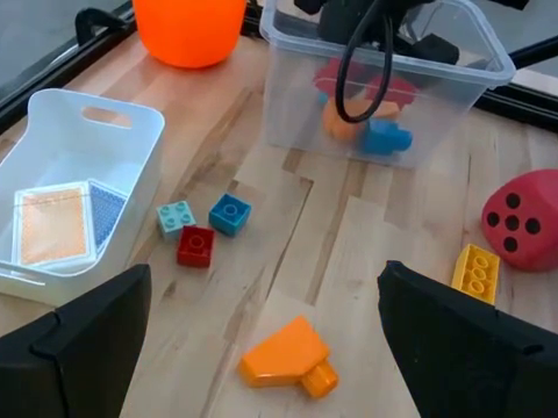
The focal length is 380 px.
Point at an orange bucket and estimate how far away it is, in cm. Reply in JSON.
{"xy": [187, 28], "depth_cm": 49.9}
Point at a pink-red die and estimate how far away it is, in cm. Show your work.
Pixel: (539, 215)
Opposite edges: (539, 170), (539, 271)
Span in the image = 271 - 170 = 101 px
Physical span ~ 10.5 cm
Distance = focal length * physical span / span in the image = 380 * 10.5 / 101 = 39.5 cm
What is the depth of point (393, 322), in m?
0.10
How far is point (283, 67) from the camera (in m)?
0.40
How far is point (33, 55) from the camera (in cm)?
214.2
